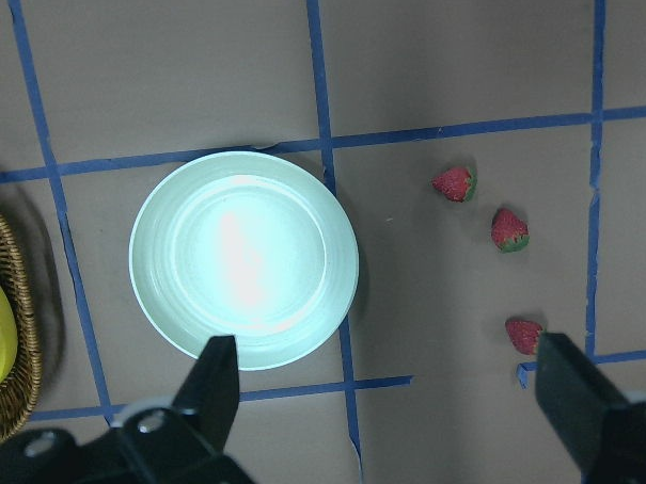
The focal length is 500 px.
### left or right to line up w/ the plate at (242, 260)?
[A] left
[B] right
A

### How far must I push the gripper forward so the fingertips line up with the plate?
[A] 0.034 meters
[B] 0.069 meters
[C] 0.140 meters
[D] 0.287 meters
D

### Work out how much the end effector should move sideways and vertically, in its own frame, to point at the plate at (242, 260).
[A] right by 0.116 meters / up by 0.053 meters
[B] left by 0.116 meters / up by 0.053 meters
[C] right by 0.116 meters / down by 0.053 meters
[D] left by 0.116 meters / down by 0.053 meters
D

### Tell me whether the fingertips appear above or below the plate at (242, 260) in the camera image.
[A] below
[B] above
A

